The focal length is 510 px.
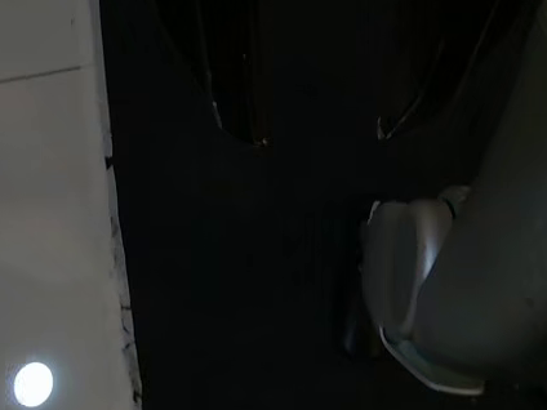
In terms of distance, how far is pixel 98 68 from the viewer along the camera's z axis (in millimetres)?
638

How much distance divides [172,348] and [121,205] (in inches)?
6.90

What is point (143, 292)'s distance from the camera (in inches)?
22.76

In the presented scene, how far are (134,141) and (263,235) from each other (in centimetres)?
19.2

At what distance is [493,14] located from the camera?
79 millimetres

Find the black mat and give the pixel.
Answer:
(249,316)

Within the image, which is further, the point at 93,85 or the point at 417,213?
the point at 93,85

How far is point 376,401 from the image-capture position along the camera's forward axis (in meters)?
0.560

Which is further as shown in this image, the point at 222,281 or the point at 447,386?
the point at 222,281

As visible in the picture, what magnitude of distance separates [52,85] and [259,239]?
0.322 meters

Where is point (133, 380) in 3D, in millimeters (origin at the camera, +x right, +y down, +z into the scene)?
(-153, 193, 559)

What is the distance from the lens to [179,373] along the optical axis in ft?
1.835

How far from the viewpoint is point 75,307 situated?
57.3 centimetres

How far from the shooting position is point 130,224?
1.955ft

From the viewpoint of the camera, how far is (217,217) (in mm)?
602

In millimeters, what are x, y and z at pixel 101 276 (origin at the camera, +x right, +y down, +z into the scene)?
(-196, 81, 581)

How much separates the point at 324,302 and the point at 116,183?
0.281 m
